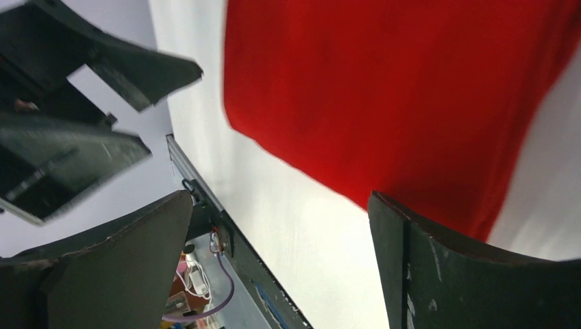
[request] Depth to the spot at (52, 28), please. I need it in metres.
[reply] 0.209 metres
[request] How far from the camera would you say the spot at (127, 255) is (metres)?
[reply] 0.093 metres
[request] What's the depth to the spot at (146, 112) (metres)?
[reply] 0.731 metres
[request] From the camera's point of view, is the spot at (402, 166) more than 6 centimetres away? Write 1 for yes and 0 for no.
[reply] 1
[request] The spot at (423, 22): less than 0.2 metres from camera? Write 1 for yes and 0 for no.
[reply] 1
